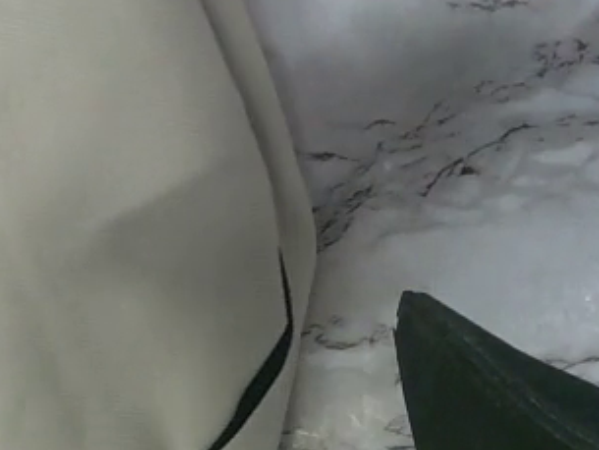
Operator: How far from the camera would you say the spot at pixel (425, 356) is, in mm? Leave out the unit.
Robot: 129
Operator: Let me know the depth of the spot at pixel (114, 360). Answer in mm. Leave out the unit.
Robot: 172
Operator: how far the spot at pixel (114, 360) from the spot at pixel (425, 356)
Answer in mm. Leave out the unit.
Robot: 76
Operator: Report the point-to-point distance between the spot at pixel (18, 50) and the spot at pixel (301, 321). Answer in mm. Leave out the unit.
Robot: 94
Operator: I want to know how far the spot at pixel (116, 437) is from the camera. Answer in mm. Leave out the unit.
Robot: 178
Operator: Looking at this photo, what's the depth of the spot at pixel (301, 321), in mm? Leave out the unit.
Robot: 196
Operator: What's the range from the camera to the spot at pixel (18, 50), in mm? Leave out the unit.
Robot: 155
